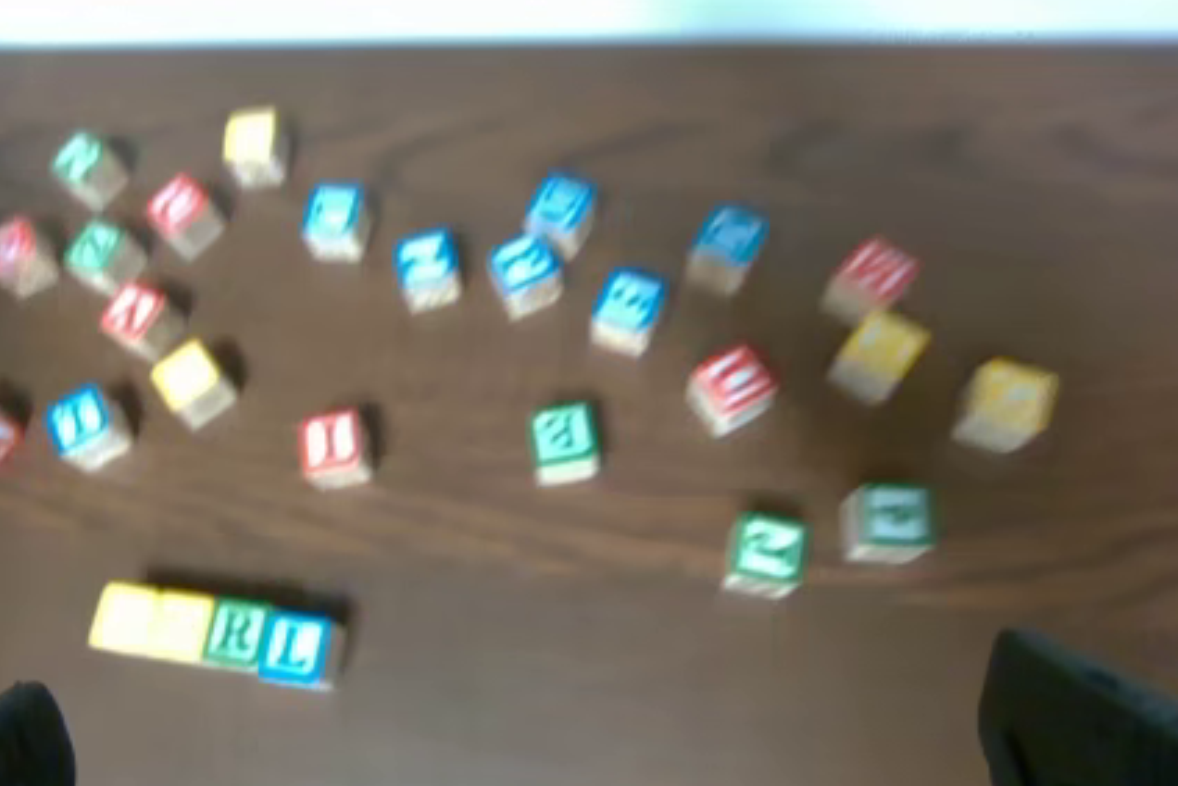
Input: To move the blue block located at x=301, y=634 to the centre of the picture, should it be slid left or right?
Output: right
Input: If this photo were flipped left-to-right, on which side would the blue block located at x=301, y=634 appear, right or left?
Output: right
